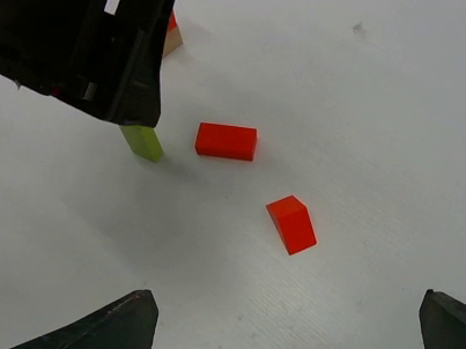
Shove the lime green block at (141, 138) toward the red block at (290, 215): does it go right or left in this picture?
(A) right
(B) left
(A) right
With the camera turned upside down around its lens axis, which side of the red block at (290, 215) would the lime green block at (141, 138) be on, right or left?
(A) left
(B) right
(B) right
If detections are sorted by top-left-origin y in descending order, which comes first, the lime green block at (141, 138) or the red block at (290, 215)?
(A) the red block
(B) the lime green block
(A) the red block
